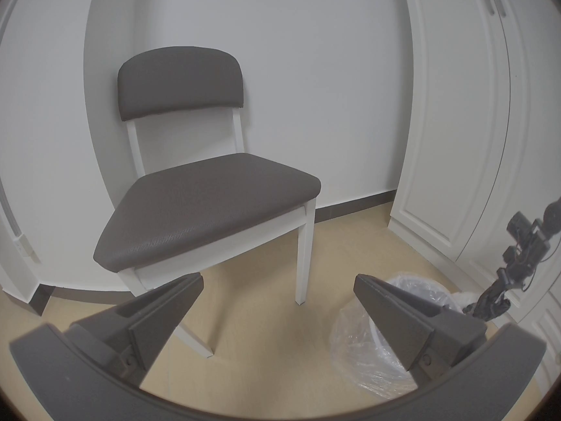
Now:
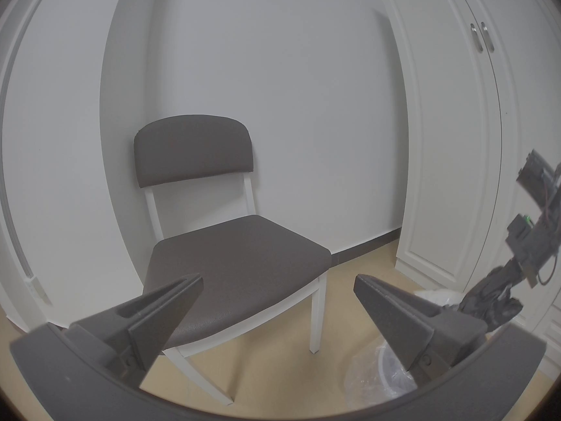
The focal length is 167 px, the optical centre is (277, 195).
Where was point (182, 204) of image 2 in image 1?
[167, 143]
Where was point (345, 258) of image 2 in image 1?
[337, 213]
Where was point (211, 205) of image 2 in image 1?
[198, 144]
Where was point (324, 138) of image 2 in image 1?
[322, 81]
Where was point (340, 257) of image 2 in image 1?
[332, 211]
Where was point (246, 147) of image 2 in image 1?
[237, 80]
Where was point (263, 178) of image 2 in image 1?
[254, 117]
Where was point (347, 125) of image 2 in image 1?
[349, 71]
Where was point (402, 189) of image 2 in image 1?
[402, 149]
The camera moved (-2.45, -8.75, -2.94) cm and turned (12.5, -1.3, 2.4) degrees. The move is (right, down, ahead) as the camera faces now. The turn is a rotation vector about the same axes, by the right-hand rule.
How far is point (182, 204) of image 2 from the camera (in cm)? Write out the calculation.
In image 1: (167, 143)
Lens distortion: too large to triangulate
Depth ≈ 58.7 cm
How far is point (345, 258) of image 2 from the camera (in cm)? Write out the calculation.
In image 1: (337, 213)
Lens distortion: small
Corrected for the turn = (337, 213) rotated by (-12.5, 1.3, -2.4) degrees = (346, 249)
Parallax in y = 249 - 258 = -9 px, too small to triangulate
Depth ≈ 92.8 cm
